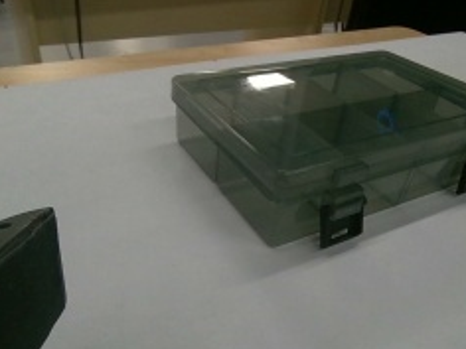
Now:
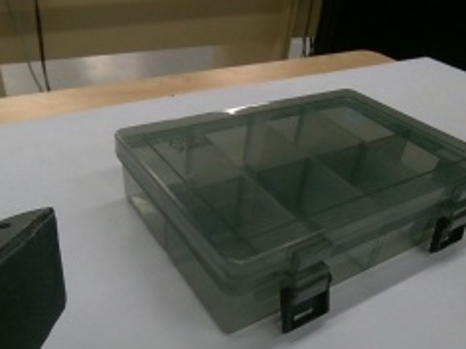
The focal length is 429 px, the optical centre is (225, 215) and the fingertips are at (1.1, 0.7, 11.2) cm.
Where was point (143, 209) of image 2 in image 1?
[193, 151]
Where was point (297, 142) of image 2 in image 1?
[335, 92]
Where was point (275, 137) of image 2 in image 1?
[315, 87]
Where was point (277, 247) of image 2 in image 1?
[319, 164]
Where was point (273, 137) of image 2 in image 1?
[313, 87]
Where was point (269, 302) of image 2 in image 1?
[308, 225]
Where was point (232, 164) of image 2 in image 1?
[277, 106]
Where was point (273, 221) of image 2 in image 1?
[315, 147]
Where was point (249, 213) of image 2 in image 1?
[294, 142]
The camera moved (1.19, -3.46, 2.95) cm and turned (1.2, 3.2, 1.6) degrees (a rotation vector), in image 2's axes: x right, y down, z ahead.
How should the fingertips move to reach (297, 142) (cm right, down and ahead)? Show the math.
Same point in image 1: (335, 92)
Lens distortion: small
Without the rotation = (335, 92) rotated by (-1.2, -3.2, -1.6) degrees = (306, 100)
Disparity in y = 100 - 142 = -42 px
Pixels from centre = 100 - 215 = -115 px
Depth = (focal length × move down - pixels from centre × move ahead) / disparity = (429 × (-3.46) - (-115) × 2.95) / (-42) = (-1484.34 - (-339.25)) / (-42) = -1145.09 / (-42) = 27.3 cm
Right of the camera = (x - centre x) × depth / focal length = (297 - 225) × 27.3 / 429 = 4.6 cm
Down from the camera = (y - centre y) × depth / focal length = (142 - 215) × 27.3 / 429 = -4.6 cm
Offset = (right, down, depth) - fingertips = (4.6, -4.6, 27.3) - (1.1, 0.7, 11.2) = (3.5, -5.3, 16.1) cm
Is that point where the fingertips would close? no
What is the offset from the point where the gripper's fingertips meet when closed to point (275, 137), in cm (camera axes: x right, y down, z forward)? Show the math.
Same point in image 1: (315, 87)
Lens distortion: small
Without the rotation = (315, 87) rotated by (-1.2, -3.2, -1.6) degrees = (286, 96)
Disparity in y = 96 - 137 = -41 px
Pixels from centre = 96 - 215 = -119 px
Depth = (focal length × move down - pixels from centre × move ahead) / disparity = (429 × (-3.46) - (-119) × 2.95) / (-41) = (-1484.34 - (-351.05)) / (-41) = -1133.29 / (-41) = 27.6 cm
Right of the camera = (x - centre x) × depth / focal length = (275 - 225) × 27.6 / 429 = 3.2 cm
Down from the camera = (y - centre y) × depth / focal length = (137 - 215) × 27.6 / 429 = -5.0 cm
Offset = (right, down, depth) - fingertips = (3.2, -5.0, 27.6) - (1.1, 0.7, 11.2) = (2.1, -5.7, 16.4) cm
Is that point where the fingertips would close? no
